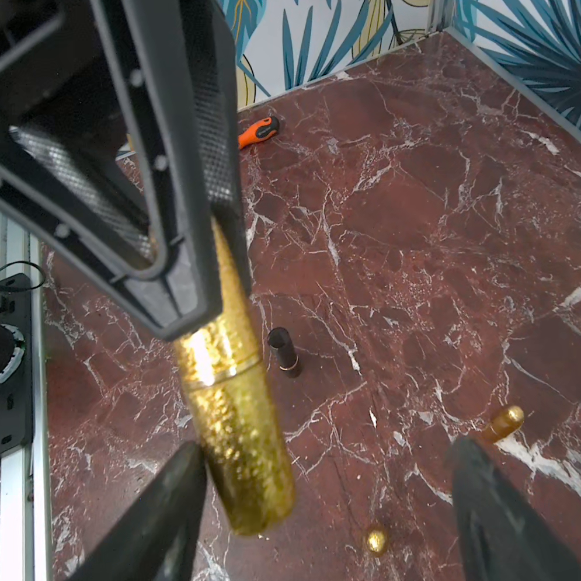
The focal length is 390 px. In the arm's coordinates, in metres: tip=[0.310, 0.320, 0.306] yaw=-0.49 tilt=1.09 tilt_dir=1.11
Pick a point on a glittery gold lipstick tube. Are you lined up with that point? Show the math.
Glittery gold lipstick tube: pixel (220, 351)
Where the gripper would land if lowered vertically: (342, 520)
Offset right in the image ≈ -0.023 m
Offset up in the image ≈ 0.017 m
Image right, in the arm's axes = (cos(yaw), sin(yaw)) = (cos(-0.49), sin(-0.49)) = (0.882, -0.471)
Image up, in the arm's axes = (-sin(yaw), cos(yaw)) = (0.471, 0.882)
Move = offset right × image right + offset up × image up = -0.023 × (0.882, -0.471) + 0.017 × (0.471, 0.882) = (-0.012, 0.026) m
Target = tip + move = (0.310, 0.320) + (-0.012, 0.026) = (0.298, 0.346) m
Length of the move = √((-0.012)² + 0.026²) = 0.029 m
Lined up (within 0.02 m)? 0.029 ≥ 0.02, so no
